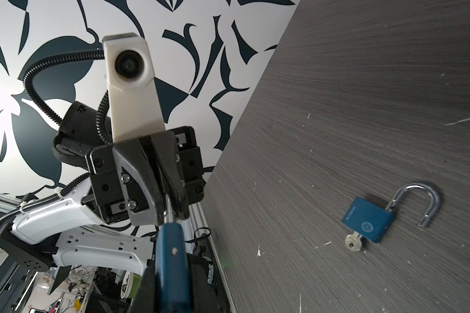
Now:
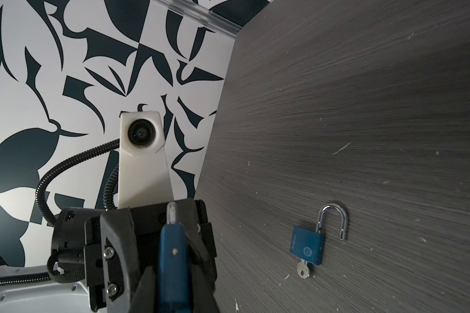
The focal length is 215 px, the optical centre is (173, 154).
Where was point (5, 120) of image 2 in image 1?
[42, 22]
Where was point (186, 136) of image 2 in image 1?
[233, 72]
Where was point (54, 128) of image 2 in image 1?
[92, 39]
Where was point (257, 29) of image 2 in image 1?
out of view
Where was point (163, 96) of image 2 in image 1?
[216, 17]
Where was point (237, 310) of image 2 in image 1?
[259, 255]
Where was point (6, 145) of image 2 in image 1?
[43, 51]
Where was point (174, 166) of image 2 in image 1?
[212, 104]
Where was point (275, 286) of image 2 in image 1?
[310, 247]
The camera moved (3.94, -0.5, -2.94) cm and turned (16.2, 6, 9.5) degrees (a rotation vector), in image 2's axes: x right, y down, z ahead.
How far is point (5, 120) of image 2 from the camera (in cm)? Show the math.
Match in image 1: (42, 22)
Lens distortion: small, but non-square pixels can throw off triangulation
Estimated depth ~ 61.3 cm
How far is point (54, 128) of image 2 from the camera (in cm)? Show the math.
Match in image 1: (92, 39)
Lens distortion: small, but non-square pixels can throw off triangulation
Estimated depth ~ 64.5 cm
